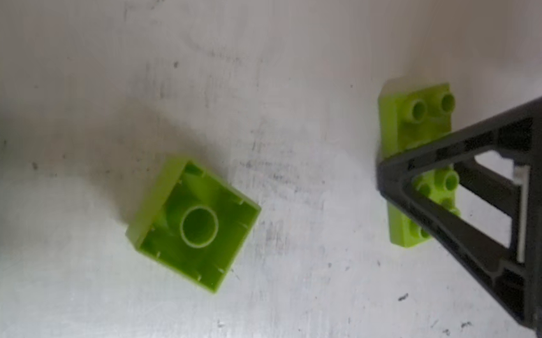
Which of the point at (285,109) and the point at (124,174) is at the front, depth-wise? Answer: the point at (124,174)
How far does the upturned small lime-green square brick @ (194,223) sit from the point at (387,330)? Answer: 120 mm
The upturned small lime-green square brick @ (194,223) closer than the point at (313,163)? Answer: yep
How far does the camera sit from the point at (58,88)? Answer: 131 mm
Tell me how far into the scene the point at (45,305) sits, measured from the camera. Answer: 132 mm
